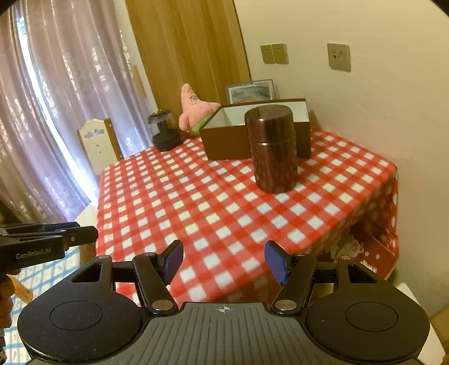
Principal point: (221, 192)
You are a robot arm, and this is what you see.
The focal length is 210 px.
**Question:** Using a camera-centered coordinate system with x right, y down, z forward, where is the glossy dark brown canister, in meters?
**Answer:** (0.097, -0.139, 0.413)

